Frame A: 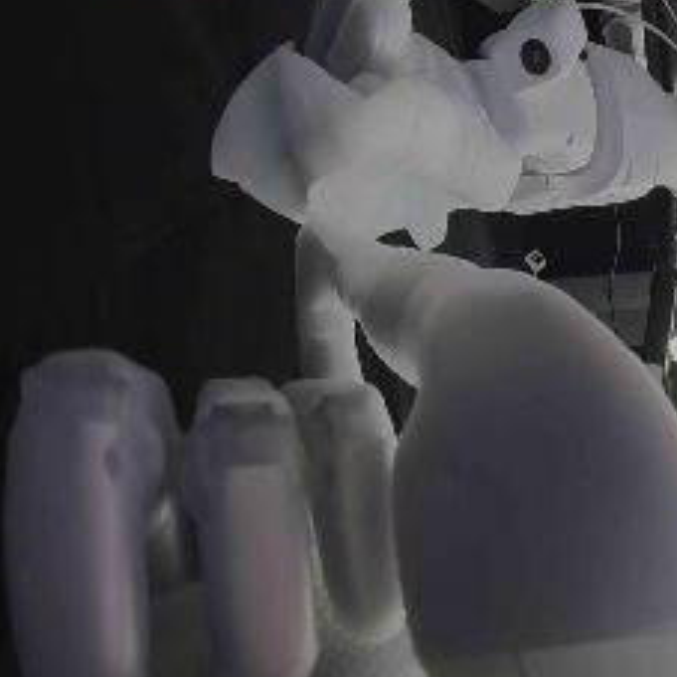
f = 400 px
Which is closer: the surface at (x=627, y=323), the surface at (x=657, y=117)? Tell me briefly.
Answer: The surface at (x=657, y=117), by the look of it.
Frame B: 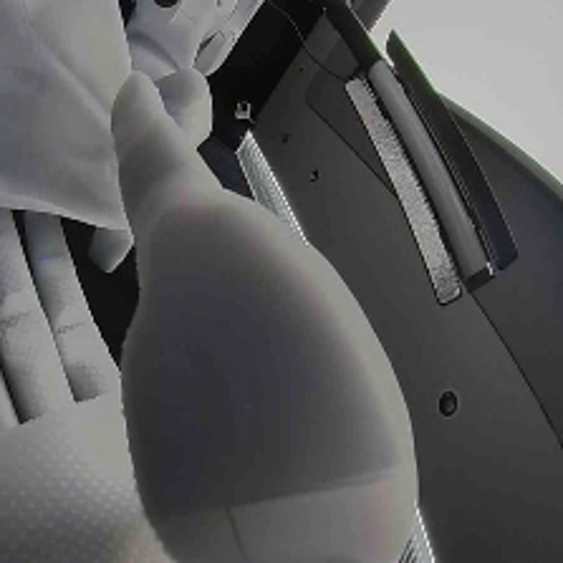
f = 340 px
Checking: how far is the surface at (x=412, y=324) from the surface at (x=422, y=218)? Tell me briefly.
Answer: About 119.3 centimeters, straight-line.
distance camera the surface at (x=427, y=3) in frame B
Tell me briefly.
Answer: It's 178.0 centimeters away.
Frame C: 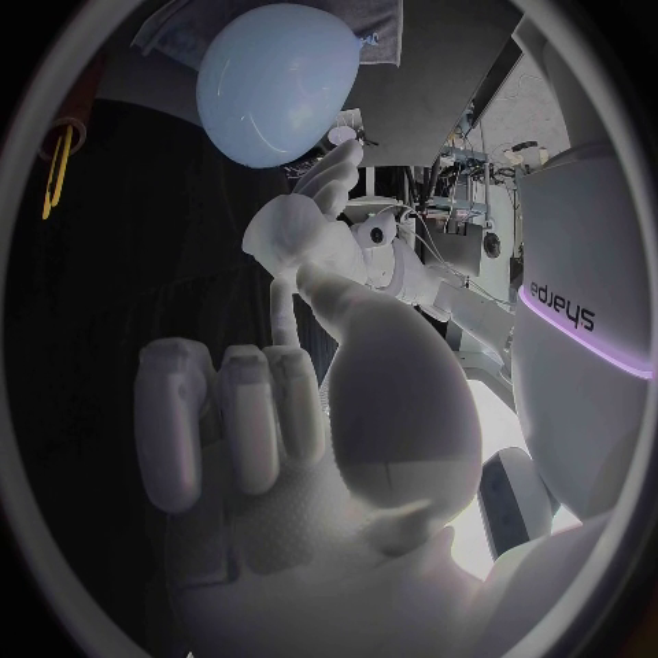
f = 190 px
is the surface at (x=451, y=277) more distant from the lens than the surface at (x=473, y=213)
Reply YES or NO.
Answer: NO
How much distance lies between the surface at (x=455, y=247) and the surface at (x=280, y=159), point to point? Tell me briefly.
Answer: I'd say 160.3 centimeters.
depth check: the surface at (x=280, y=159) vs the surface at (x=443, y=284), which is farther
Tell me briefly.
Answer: It would be the surface at (x=443, y=284).
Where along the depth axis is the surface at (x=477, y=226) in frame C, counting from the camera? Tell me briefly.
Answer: I'd say 111.7 centimeters.
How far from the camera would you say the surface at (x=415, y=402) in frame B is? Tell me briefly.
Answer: Depth: 154.4 centimeters.
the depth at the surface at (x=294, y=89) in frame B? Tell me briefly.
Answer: I'd say 266.5 centimeters.
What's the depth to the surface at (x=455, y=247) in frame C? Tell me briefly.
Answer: Maybe 124.1 centimeters.
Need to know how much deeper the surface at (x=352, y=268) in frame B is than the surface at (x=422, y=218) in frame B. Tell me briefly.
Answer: Roughly 142.1 centimeters farther from the camera.
